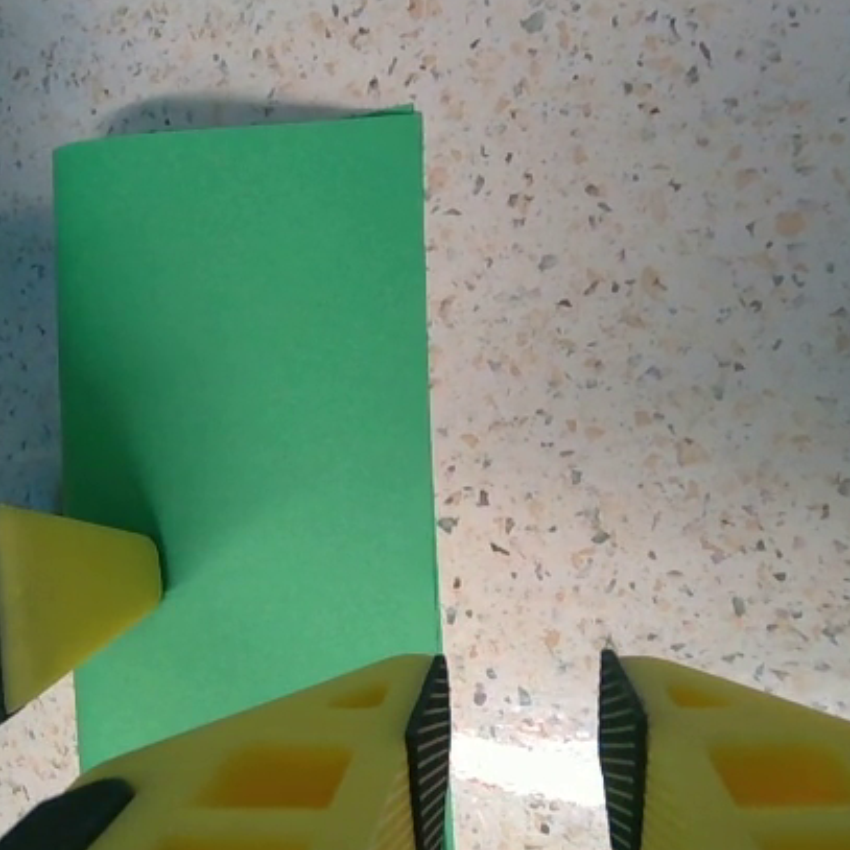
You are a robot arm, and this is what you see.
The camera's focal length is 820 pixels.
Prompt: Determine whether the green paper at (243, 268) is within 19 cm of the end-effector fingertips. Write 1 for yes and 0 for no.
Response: 1

